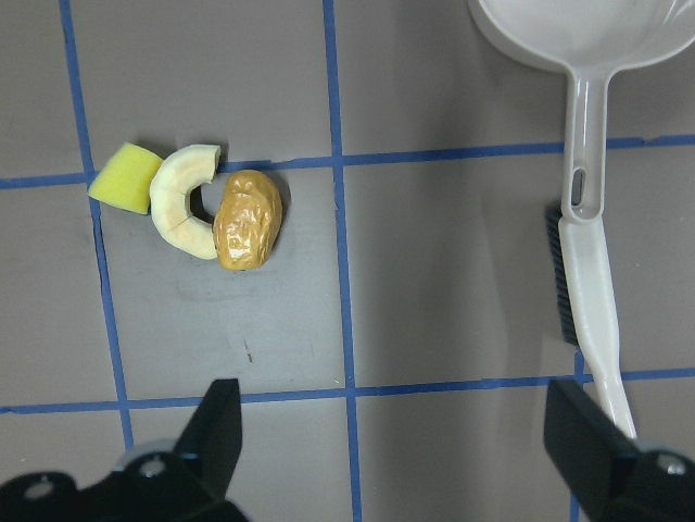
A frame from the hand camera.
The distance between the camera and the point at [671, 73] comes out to 47.3 centimetres.
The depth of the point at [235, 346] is 51.7 centimetres.
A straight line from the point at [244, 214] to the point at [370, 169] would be 12.8 centimetres long.
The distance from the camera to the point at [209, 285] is 50.5 centimetres.
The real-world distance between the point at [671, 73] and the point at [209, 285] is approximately 48.6 centimetres.
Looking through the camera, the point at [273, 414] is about 53.2 centimetres away.
